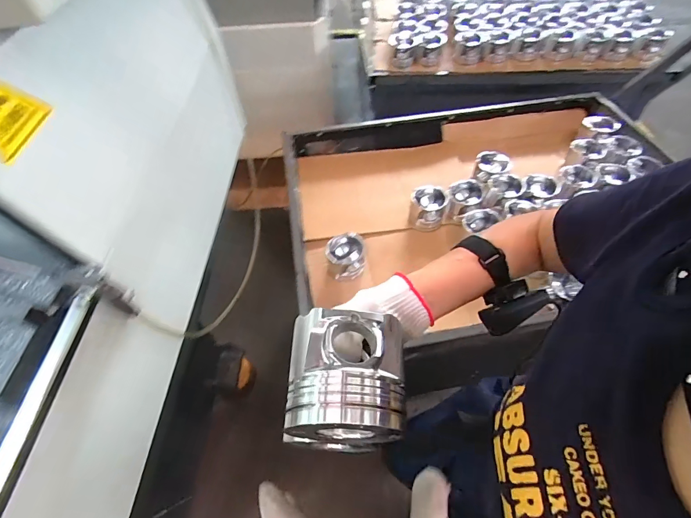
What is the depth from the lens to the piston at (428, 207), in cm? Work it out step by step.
Edge pixels: (428, 185), (428, 230)
Actual span parallel to the image plane ≈ 12.8 cm
Span in pixels = 230 − 185 = 45 px
Focal length ≈ 370 px
Depth = focal length × actual span ÷ span in pixels = 370 × 12.8 ÷ 45 = 105.2 cm
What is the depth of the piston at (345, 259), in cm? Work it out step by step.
Edge pixels: (346, 233), (346, 280)
Actual span parallel to the image plane ≈ 12.1 cm
Span in pixels = 280 − 233 = 47 px
Depth = focal length × actual span ÷ span in pixels = 370 × 12.1 ÷ 47 = 95.3 cm
